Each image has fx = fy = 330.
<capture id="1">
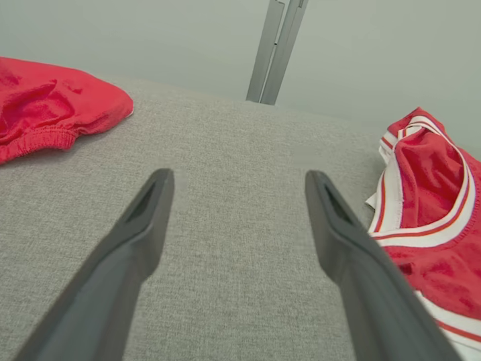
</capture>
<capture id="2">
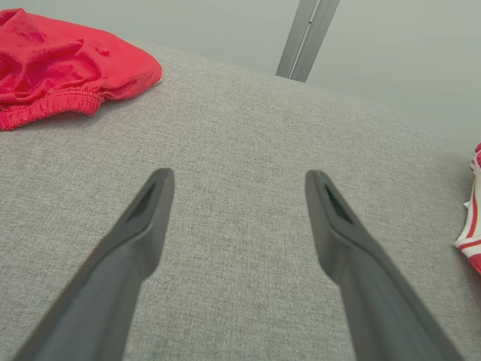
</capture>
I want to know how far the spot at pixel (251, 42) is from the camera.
Roughly 27.6 inches.
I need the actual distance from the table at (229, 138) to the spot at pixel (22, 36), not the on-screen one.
Roughly 7.8 inches.
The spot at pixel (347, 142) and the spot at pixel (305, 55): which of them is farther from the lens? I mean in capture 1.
The spot at pixel (305, 55).
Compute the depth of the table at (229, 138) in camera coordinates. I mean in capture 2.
Roughly 11.1 inches.
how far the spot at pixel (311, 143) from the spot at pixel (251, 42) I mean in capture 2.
Roughly 18.9 inches.
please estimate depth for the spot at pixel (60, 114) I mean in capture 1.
Roughly 11.1 inches.
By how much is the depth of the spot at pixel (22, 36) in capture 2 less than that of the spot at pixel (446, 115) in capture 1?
21.9 inches.
